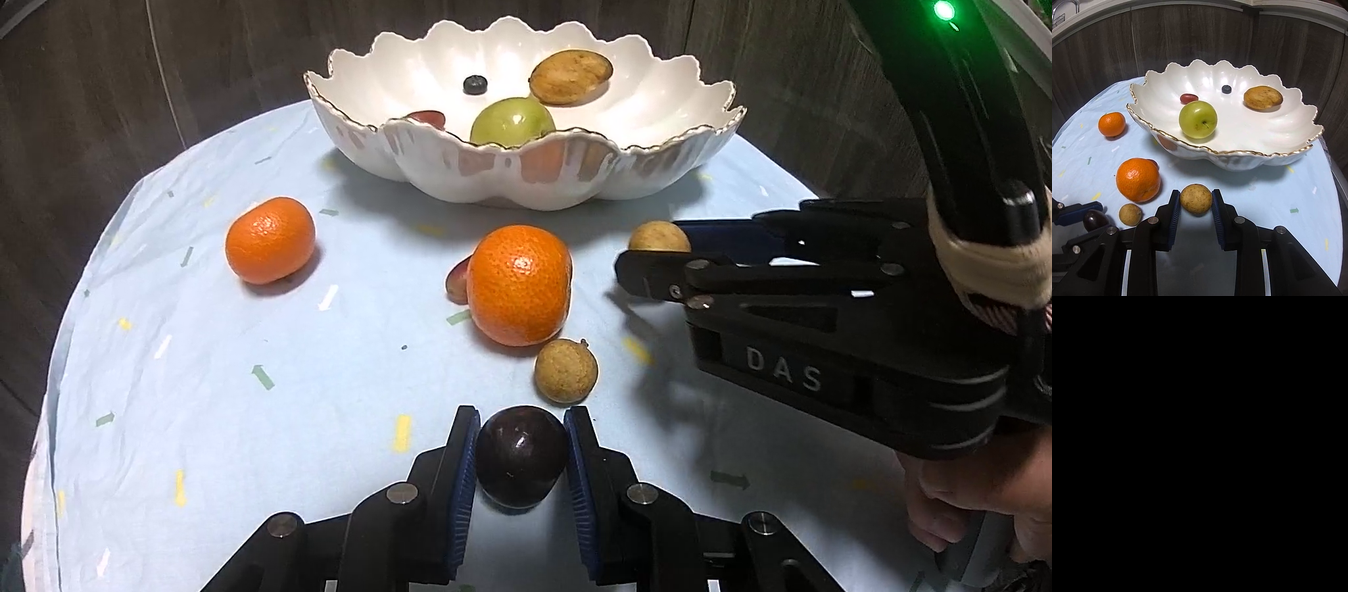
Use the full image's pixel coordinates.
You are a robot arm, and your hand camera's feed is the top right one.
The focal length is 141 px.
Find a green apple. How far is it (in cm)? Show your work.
Pixel: (1198, 119)
Edges: (1178, 119), (1217, 119)
Apparent size = 1217 - 1178 = 39 px
True size ≈ 4.6 cm
Distance from the camera = focal length * true size / apparent size = 141 * 4.6 / 39 = 16.6 cm
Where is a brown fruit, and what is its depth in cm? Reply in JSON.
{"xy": [1263, 98], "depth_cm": 21.3}
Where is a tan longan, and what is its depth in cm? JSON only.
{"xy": [1196, 201], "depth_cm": 10.6}
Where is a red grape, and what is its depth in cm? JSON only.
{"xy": [1189, 98], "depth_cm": 23.4}
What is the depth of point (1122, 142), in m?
0.193
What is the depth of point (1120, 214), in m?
0.110
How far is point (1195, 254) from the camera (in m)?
0.103
